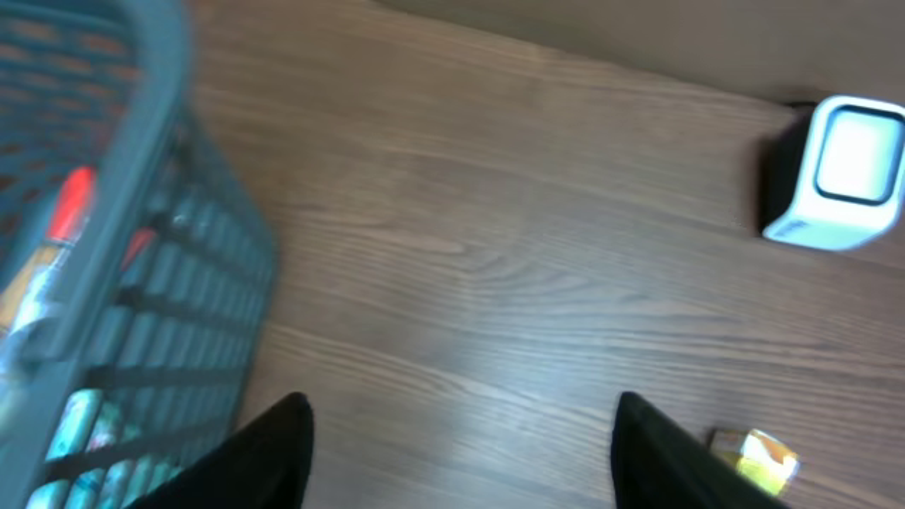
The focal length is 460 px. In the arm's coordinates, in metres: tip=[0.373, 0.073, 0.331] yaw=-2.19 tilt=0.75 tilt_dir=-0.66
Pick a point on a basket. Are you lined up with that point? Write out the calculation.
Basket: pixel (139, 351)
Spot straight below the gripper: (437, 400)
Error right in the image ≈ -0.149 m
Error up in the image ≈ 0.024 m
Image right, in the arm's axes = (cos(yaw), sin(yaw)) = (cos(-2.19), sin(-2.19)) = (-0.580, -0.814)
Image up, in the arm's axes = (-sin(yaw), cos(yaw)) = (0.814, -0.580)
Move = error right · image right + error up · image up = -0.149 · (-0.580, -0.814) + 0.024 · (0.814, -0.580) = (0.106, 0.107) m
New position = tip + move = (0.373, 0.073) + (0.106, 0.107) = (0.479, 0.180) m
Distance to move = √(0.106² + 0.107²) = 0.151 m
Lined up (within 0.02 m)? 0.151 ≥ 0.02, so no
